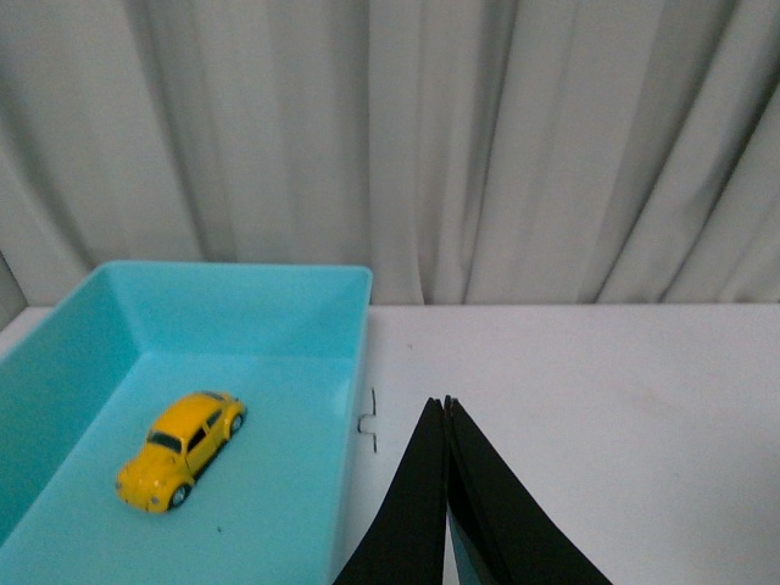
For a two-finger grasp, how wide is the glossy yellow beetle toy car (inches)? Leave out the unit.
1.9
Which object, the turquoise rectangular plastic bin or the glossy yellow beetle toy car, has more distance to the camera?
turquoise rectangular plastic bin
